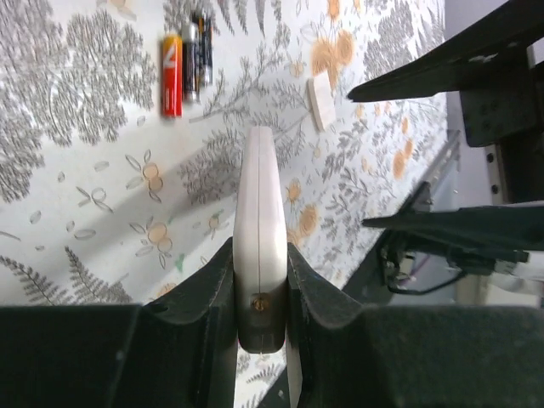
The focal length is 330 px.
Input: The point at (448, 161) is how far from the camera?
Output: 65.8cm
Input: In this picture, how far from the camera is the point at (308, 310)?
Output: 7.2cm
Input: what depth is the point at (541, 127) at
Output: 17.2cm
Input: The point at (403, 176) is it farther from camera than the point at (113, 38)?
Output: yep
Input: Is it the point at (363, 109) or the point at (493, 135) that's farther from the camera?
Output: the point at (363, 109)
